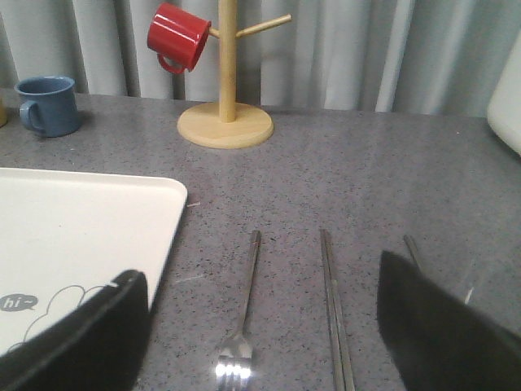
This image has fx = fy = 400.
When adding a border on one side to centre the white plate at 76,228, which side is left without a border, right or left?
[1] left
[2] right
2
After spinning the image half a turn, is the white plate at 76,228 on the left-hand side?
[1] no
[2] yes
1
